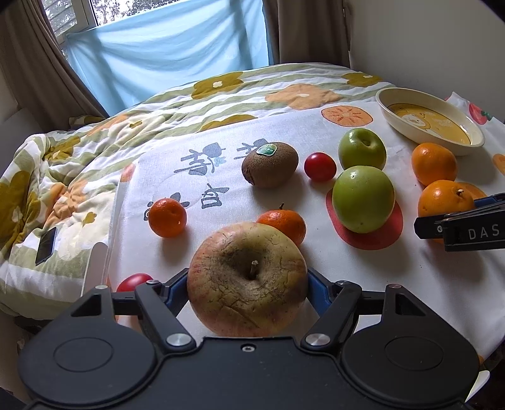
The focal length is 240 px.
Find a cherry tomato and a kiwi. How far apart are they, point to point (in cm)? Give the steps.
Cherry tomato: pixel (319, 167), depth ≈ 22.0 cm
Kiwi: pixel (264, 171), depth ≈ 21.6 cm
Offset in the image plane ≈ 5.6 cm
Depth offset = 22.0 - 21.6 = 0.4 cm
Straight-line distance = √(offset in the image plane² + depth offset²) = √(5.6² + 0.4²) = 5.6 cm
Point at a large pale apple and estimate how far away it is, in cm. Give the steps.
Pixel: (248, 281)
Edges: (187, 279), (307, 279)
Span in pixels = 307 - 187 = 120 px
Real span ≈ 6.2 cm
Distance from the camera = focal length · real span / span in pixels = 240 · 6.2 / 120 = 12.4 cm
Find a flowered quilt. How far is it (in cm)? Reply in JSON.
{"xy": [60, 180], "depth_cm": 71.3}
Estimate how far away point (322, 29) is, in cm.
107.7
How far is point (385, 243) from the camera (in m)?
0.174
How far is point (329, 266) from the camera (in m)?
0.172
